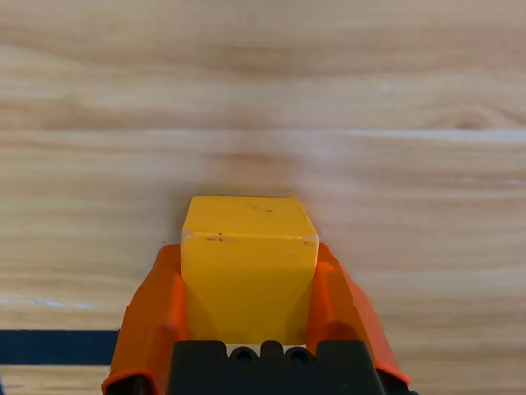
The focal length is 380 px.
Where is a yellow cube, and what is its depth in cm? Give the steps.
Position in the image: (248, 247)
Opposite edges: (181, 268), (314, 272)
Apparent span = sqrt((314 - 181)^2 + (272 - 268)^2) = 133 px
Real span: about 4.0 cm
Distance = focal length * real span / apparent span = 380 * 4.0 / 133 = 11.4 cm
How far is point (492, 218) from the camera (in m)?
0.146
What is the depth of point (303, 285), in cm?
11.8
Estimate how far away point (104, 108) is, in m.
0.137
